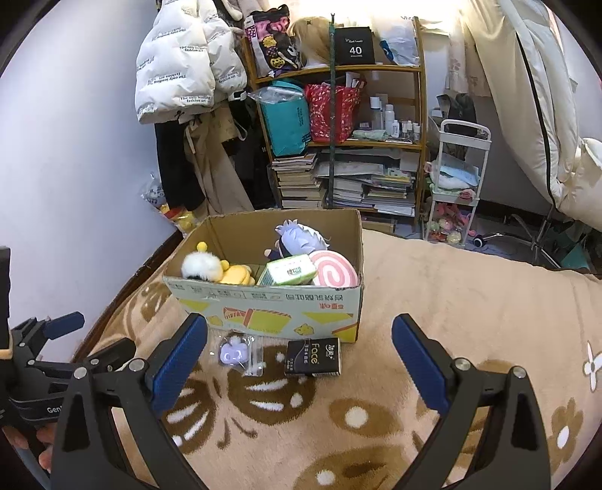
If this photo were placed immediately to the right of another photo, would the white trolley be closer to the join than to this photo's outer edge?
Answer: No.
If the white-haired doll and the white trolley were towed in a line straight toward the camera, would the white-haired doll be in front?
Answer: Yes.
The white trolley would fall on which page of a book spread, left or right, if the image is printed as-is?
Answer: Right.
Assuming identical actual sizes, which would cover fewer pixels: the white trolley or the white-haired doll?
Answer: The white trolley.
